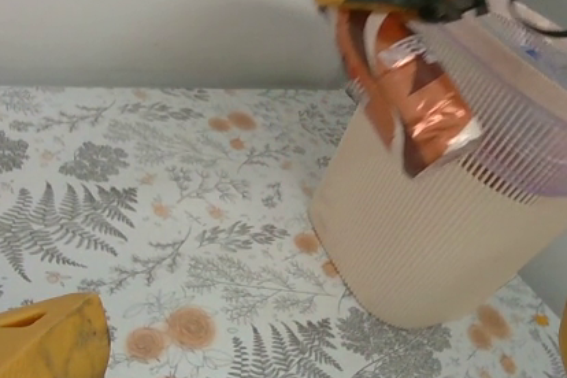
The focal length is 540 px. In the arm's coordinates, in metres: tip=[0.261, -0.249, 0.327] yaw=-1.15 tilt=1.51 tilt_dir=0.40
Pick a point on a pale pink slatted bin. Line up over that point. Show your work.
Pale pink slatted bin: at (480, 214)
Spot straight below the gripper: below the image
Gap right in the image: about 0.212 m
Gap up in the image: about 0.306 m
Image right, in the arm's axes = (cos(yaw), sin(yaw)) = (cos(-1.15), sin(-1.15)) = (0.408, -0.913)
Image up, in the arm's axes = (-sin(yaw), cos(yaw)) = (0.913, 0.408)
Move = gap right * image right + gap up * image up = 0.212 * (0.408, -0.913) + 0.306 * (0.913, 0.408) = (0.366, -0.069) m
New position = tip + move = (0.261, -0.249) + (0.366, -0.069) = (0.627, -0.318) m
Length of the move = sqrt(0.366^2 + (-0.069)^2) = 0.372 m
Lined up already (within 0.02 m)? 0.372 >= 0.02, so no
